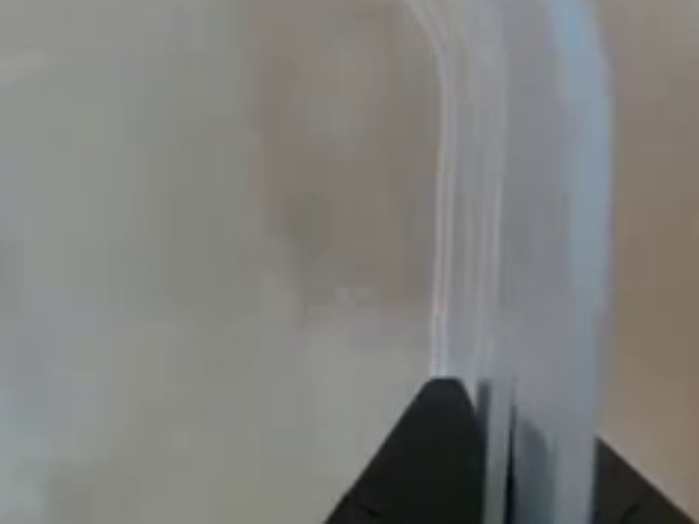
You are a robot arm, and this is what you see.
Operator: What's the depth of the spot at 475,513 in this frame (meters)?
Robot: 0.073
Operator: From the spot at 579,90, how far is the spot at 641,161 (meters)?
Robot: 0.014
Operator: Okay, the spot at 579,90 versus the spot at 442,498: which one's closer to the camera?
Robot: spot at 442,498
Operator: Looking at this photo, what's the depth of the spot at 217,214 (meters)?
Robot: 0.153
